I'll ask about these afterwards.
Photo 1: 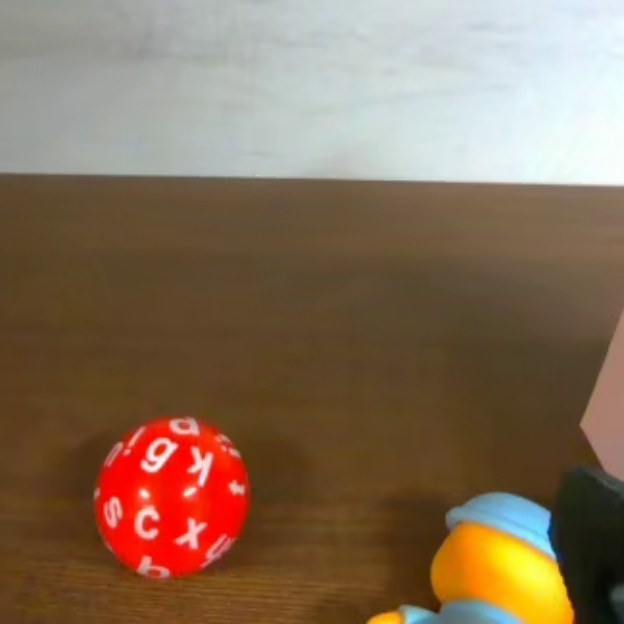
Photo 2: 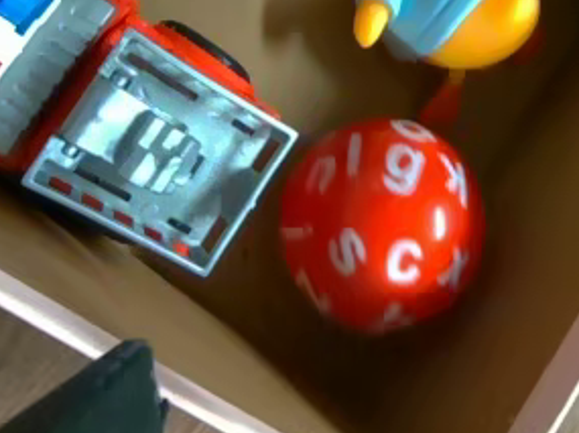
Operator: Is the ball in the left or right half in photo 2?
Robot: right
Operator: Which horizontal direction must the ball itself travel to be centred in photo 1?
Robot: right
